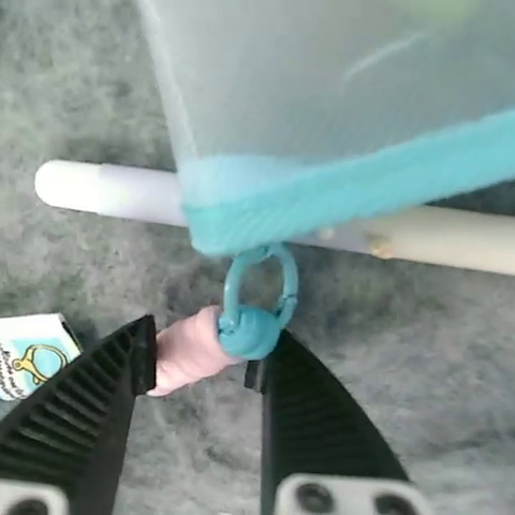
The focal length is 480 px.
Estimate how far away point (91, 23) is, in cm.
11.8
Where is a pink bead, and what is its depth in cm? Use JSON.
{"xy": [192, 356], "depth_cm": 12.1}
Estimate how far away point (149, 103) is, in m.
0.120
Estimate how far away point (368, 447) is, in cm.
8.7
